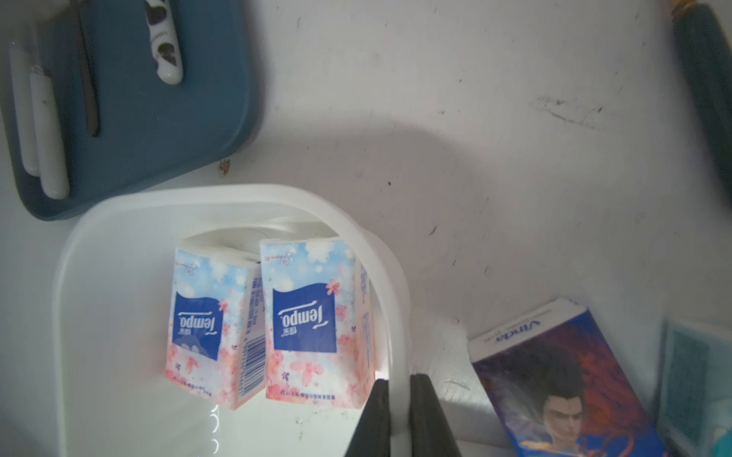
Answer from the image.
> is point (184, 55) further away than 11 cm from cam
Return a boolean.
True
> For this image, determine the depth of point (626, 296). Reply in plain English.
The camera is 11.7 cm from point (626, 296).
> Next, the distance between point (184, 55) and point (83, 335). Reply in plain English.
Roughly 16.1 cm in a straight line.
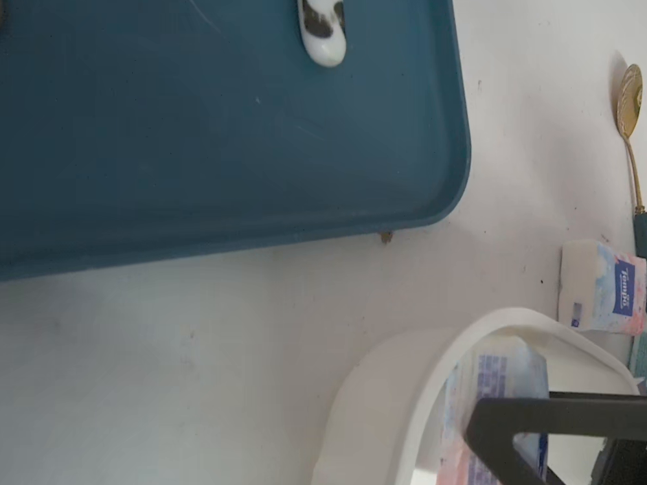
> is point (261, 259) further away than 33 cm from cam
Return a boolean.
False
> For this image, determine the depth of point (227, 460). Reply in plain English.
The camera is 15.8 cm from point (227, 460).
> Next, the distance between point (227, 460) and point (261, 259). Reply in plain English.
Roughly 6.5 cm in a straight line.
